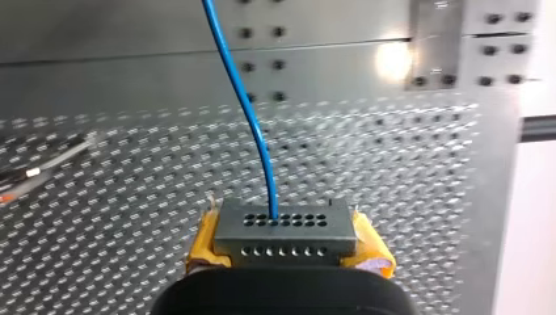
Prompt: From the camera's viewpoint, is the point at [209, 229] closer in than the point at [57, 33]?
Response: Yes

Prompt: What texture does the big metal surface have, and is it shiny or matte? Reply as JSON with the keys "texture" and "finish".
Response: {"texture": "rows of small raised bumps", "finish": "shiny"}

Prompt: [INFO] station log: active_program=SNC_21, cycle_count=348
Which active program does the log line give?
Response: SNC_21

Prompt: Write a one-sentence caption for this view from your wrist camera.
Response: A blue cable runs down to a grey block with rows of holes, above a textured metal surface.

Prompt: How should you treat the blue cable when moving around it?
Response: Move gently; don't yank or kink it.

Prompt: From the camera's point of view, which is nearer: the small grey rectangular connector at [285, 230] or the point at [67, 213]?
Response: The small grey rectangular connector at [285, 230], it seems.

